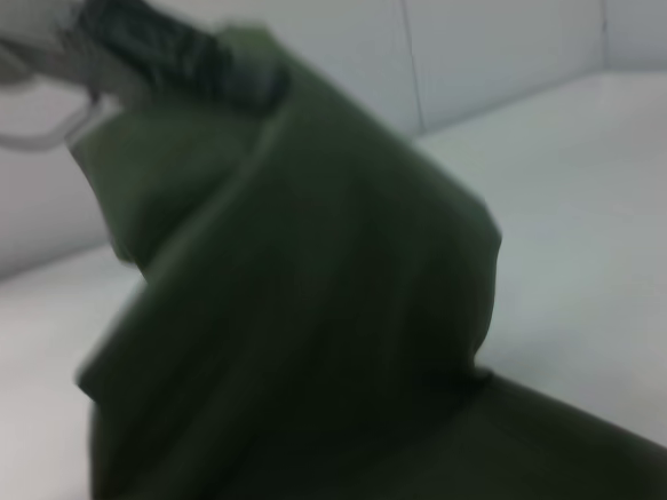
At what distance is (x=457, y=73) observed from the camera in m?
0.993

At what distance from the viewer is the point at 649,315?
402 mm

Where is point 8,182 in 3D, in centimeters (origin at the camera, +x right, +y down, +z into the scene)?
(-33.6, -7.0, 73.0)

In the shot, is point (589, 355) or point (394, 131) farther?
point (394, 131)

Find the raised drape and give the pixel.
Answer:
(317,326)

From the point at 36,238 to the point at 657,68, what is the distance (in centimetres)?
89.8

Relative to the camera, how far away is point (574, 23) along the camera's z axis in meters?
1.084

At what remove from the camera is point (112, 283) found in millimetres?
640

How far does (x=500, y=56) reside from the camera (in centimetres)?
102.6

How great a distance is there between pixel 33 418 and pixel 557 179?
49.7 centimetres

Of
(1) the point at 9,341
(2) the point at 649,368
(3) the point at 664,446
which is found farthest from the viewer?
(1) the point at 9,341

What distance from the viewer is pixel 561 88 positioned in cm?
105.0

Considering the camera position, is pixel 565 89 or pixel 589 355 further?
pixel 565 89

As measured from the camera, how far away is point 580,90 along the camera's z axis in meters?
1.007

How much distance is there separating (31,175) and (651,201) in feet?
1.974

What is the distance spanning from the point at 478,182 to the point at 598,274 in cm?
26.1

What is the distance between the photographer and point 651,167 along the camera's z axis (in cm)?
64.4

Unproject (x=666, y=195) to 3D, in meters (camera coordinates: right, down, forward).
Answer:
(0.274, -0.045, 0.572)
